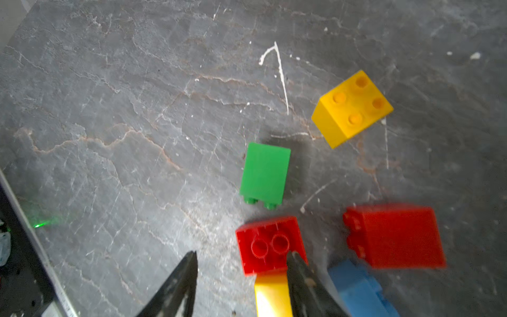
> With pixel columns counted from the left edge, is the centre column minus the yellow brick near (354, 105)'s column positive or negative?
negative
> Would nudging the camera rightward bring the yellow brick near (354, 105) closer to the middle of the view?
yes
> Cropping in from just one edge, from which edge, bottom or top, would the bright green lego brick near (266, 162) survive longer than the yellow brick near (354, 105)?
top
